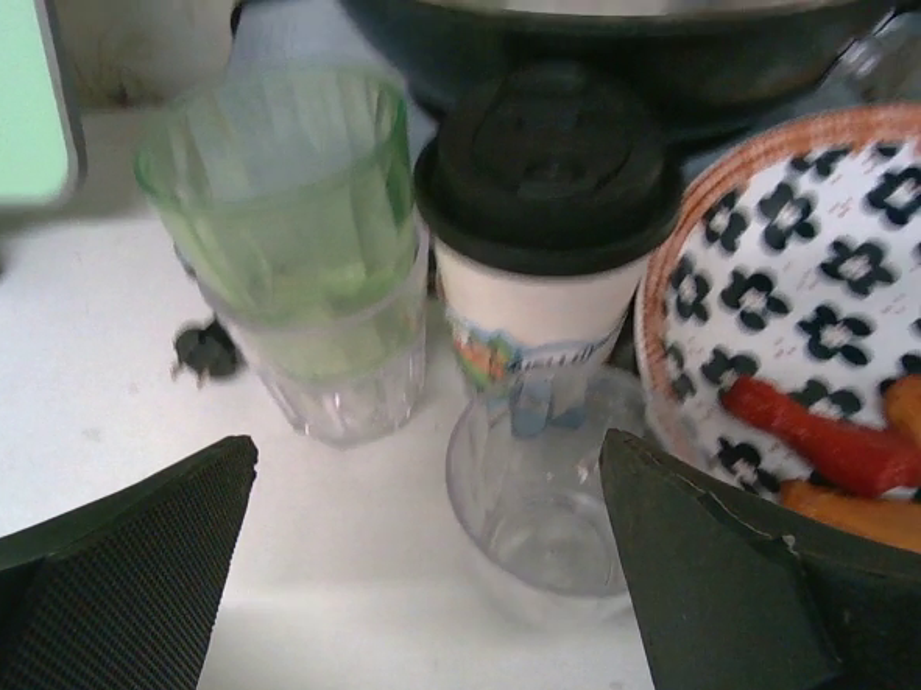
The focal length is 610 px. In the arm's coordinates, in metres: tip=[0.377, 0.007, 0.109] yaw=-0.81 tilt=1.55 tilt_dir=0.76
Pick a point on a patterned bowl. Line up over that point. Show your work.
Patterned bowl: pixel (784, 279)
Where the gripper would land: (435, 596)
Offset right in the image ≈ 0.147 m
Offset up in the image ≈ 0.107 m
Image right, in the arm's axes = (cos(yaw), sin(yaw)) = (cos(-0.81), sin(-0.81)) = (0.689, -0.724)
Image up, in the arm's axes = (-sin(yaw), cos(yaw)) = (0.724, 0.689)
Move = offset right · image right + offset up · image up = 0.147 · (0.689, -0.724) + 0.107 · (0.724, 0.689) = (0.179, -0.033) m
Target = tip + move = (0.377, 0.007) + (0.179, -0.033) = (0.556, -0.026) m
Distance to move = √(0.179² + (-0.033)²) = 0.182 m
Lined up to begin with (within 0.02 m)? 0.182 ≥ 0.02, so no
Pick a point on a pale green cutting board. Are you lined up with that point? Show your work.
Pale green cutting board: pixel (2, 136)
Where the gripper would land: (435, 596)
Offset right in the image ≈ -0.209 m
Offset up in the image ≈ 0.204 m
Image right, in the arm's axes = (cos(yaw), sin(yaw)) = (cos(-0.81), sin(-0.81)) = (0.689, -0.724)
Image up, in the arm's axes = (-sin(yaw), cos(yaw)) = (0.724, 0.689)
Move = offset right · image right + offset up · image up = -0.209 · (0.689, -0.724) + 0.204 · (0.724, 0.689) = (0.004, 0.292) m
Target = tip + move = (0.377, 0.007) + (0.004, 0.292) = (0.381, 0.299) m
Distance to move = √(0.004² + 0.292²) = 0.292 m
Lined up (within 0.02 m)? 0.292 ≥ 0.02, so no
